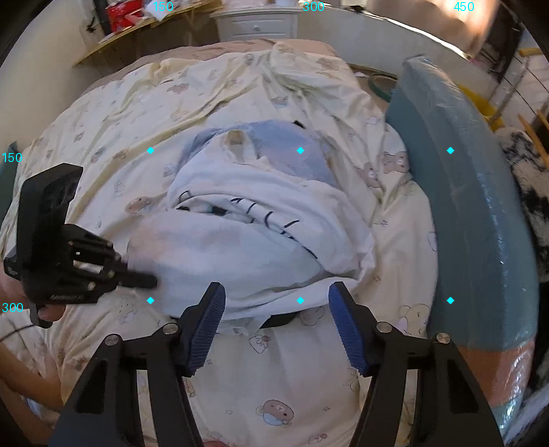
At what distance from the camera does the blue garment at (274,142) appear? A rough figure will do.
around 34 centimetres

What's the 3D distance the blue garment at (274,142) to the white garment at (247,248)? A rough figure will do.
around 21 centimetres

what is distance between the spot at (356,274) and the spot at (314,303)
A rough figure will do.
around 7 centimetres

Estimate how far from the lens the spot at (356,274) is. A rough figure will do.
around 25 centimetres

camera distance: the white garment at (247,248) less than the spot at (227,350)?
yes

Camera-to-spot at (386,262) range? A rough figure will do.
around 25 centimetres

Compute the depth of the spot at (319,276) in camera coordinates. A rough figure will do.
around 23 centimetres

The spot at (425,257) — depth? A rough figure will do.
around 23 centimetres

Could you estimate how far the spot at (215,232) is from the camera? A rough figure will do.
around 19 centimetres

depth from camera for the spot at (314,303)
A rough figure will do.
around 22 centimetres

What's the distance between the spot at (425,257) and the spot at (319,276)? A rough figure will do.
around 15 centimetres

